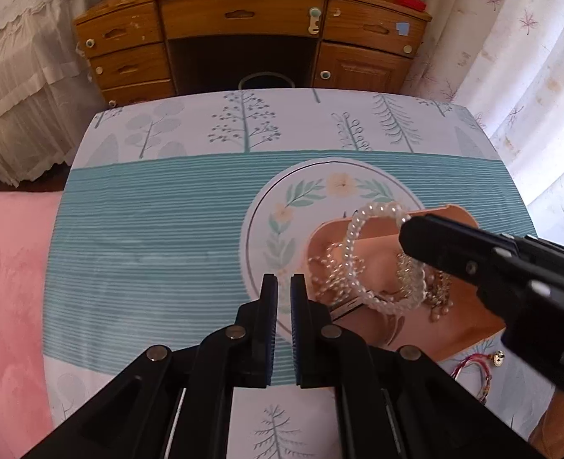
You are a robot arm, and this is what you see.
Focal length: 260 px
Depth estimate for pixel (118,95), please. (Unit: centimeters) 75.6 cm.
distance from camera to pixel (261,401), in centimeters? Its depth is about 17.4 cm.
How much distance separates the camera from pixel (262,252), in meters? That's 0.228 m.
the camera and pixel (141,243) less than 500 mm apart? yep
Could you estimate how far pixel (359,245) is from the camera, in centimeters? Looks like 23.2 cm.
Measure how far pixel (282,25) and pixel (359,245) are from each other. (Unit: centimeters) Approximately 71.2 cm.
